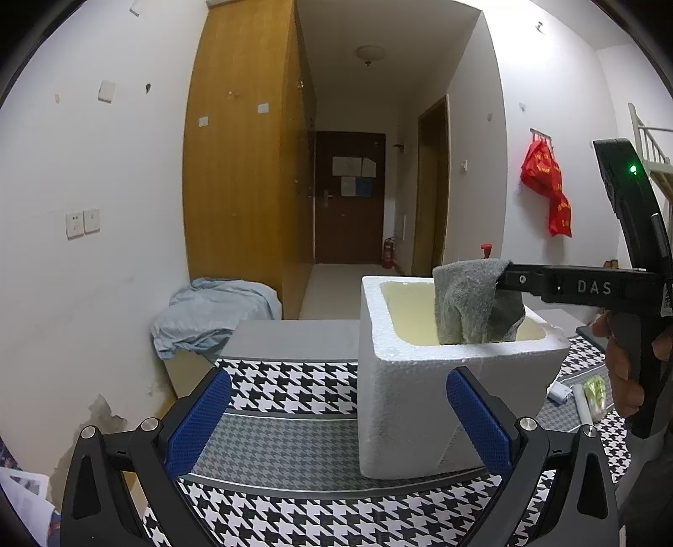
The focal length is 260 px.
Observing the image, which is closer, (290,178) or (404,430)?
(404,430)

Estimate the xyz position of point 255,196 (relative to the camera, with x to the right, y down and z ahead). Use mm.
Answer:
(-435, -502, 1243)

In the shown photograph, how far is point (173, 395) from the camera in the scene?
1.119 meters

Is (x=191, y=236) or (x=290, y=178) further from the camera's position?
(x=290, y=178)

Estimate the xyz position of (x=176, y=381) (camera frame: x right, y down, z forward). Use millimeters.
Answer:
(-791, 435, 1039)

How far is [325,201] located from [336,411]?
3641mm

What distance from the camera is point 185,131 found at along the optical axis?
1.077m

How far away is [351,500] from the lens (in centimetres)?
18.7

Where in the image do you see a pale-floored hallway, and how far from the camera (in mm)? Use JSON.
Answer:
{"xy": [337, 290], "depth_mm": 2863}

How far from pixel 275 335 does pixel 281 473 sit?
0.299 metres

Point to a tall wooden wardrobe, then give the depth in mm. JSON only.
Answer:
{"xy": [248, 147], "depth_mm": 1145}

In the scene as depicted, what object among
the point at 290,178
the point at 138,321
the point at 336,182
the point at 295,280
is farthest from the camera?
the point at 336,182

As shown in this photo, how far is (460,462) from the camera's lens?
0.196m

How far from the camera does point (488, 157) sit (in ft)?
4.130

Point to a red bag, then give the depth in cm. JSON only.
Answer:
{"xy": [547, 185], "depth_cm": 102.4}

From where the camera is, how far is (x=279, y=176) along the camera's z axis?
4.039 ft

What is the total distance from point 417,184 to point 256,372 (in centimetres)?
281.3

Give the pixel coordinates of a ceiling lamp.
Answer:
[370,54]

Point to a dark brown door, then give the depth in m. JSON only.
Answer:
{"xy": [349, 198], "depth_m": 3.621}

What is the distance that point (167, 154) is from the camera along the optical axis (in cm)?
97.7

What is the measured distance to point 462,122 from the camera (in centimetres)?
147.6

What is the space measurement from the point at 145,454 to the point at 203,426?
0.030m
